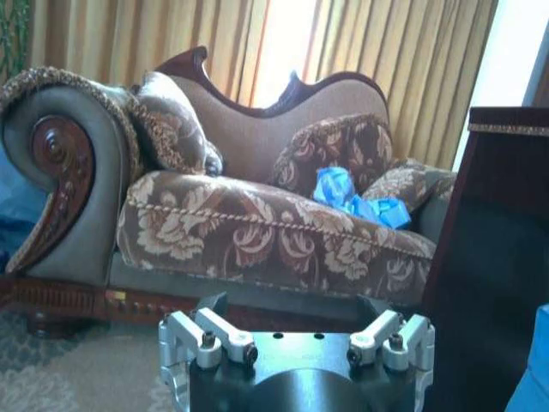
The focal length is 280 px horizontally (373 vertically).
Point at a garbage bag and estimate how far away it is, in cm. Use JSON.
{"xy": [351, 199], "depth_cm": 142.3}
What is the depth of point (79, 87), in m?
0.765
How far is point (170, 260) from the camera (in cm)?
83.8
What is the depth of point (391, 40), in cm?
260.1
